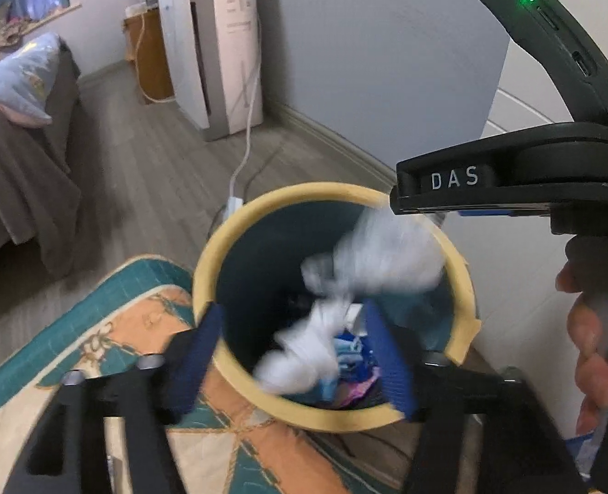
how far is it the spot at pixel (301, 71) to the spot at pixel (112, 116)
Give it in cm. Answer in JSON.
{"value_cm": 108.6}
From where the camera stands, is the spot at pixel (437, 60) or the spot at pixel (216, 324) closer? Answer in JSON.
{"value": "spot at pixel (216, 324)"}
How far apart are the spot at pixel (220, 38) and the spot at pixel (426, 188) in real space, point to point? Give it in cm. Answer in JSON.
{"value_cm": 86.2}
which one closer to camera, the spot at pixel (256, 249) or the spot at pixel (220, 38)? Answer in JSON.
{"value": "spot at pixel (256, 249)"}
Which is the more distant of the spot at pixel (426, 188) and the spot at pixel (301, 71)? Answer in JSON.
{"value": "spot at pixel (301, 71)"}
